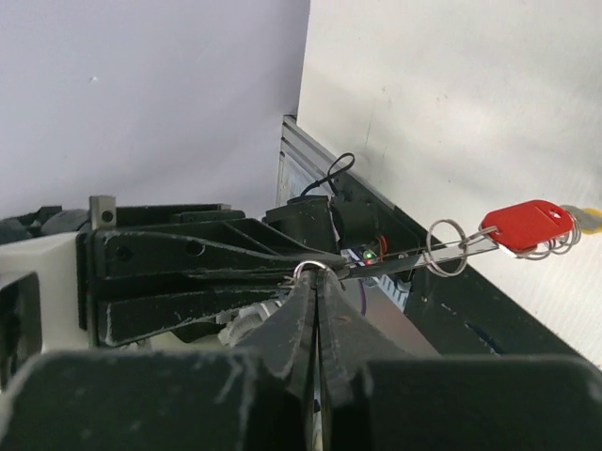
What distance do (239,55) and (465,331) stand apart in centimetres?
54.5

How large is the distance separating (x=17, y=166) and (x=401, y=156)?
21.89 inches

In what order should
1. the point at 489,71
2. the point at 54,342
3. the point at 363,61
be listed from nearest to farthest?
the point at 54,342 → the point at 489,71 → the point at 363,61

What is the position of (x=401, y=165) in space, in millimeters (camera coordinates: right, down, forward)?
(122, -72, 488)

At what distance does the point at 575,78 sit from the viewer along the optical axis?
295 millimetres

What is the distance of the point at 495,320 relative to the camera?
395mm

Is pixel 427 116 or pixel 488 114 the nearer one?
pixel 488 114

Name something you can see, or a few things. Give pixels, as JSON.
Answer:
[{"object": "small split ring", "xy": [309, 270]}, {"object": "yellow tag", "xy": [594, 218]}, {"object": "red tag", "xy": [529, 224]}]

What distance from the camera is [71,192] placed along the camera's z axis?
0.672 metres

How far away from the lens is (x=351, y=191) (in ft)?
1.916

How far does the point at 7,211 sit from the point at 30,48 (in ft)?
0.819

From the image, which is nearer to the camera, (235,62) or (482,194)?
(482,194)

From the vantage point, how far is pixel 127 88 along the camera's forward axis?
0.628 metres

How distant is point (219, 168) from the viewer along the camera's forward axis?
0.777 metres

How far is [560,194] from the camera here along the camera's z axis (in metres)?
0.319

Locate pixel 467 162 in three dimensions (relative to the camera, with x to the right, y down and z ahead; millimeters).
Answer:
(167, -63, 397)

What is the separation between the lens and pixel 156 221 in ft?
0.788

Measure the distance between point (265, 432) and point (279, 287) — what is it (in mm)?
180
